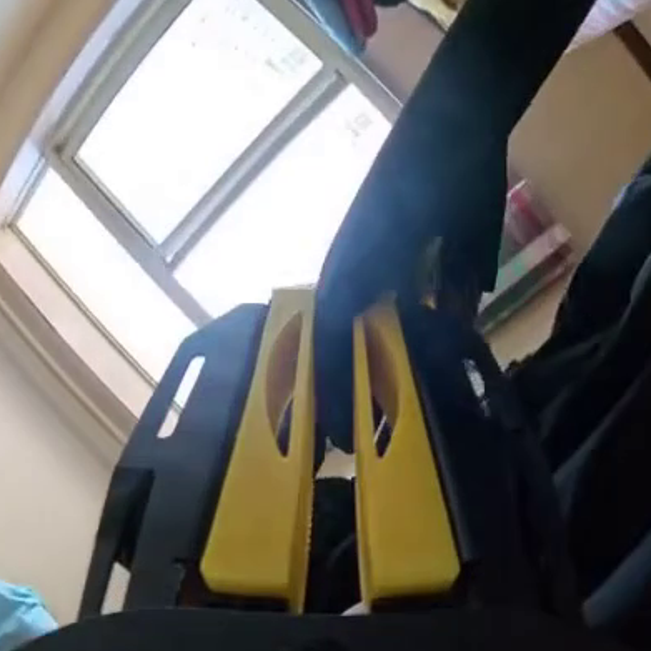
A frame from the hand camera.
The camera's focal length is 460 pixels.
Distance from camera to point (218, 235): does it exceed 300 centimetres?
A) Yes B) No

B)

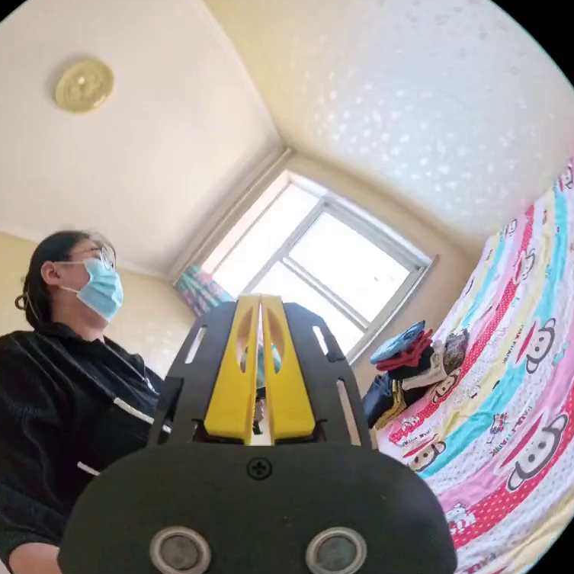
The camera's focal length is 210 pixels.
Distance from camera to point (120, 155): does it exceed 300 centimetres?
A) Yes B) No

B)

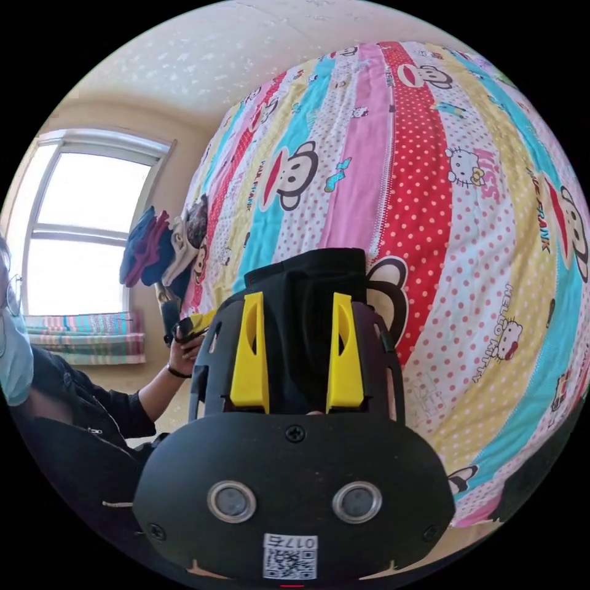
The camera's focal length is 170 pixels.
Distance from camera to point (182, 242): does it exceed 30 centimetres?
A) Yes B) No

A)

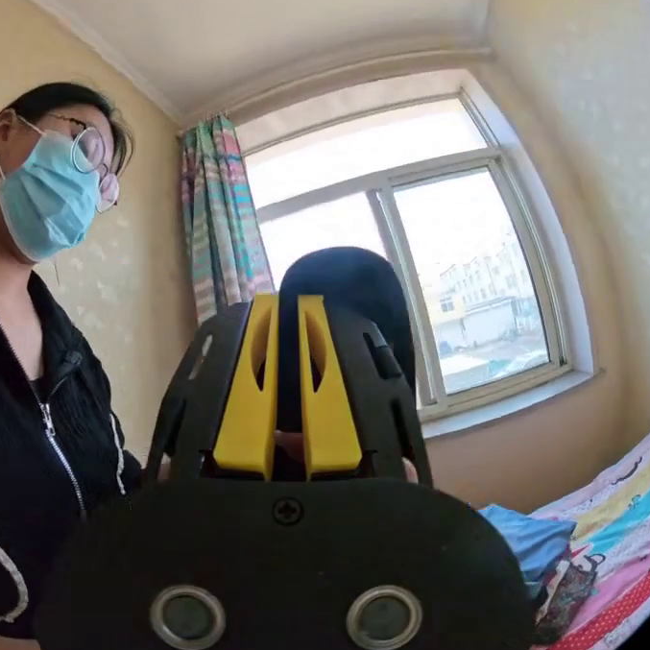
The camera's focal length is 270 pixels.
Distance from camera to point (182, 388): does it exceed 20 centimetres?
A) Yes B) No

B)

